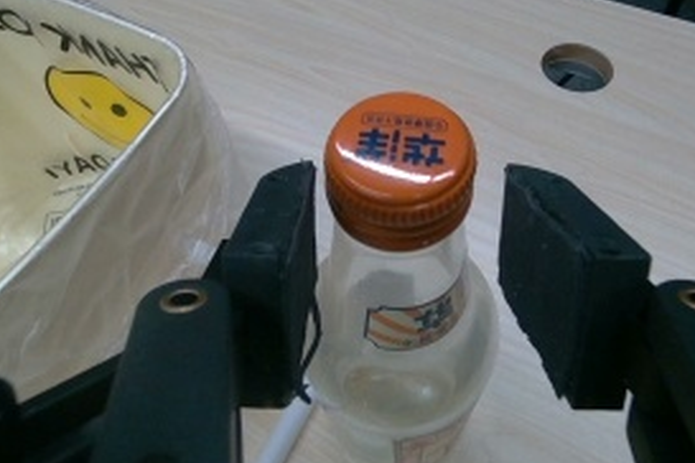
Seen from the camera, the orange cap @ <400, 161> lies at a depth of 8.8 centimeters.
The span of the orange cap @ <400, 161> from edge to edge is 2.4 centimeters.
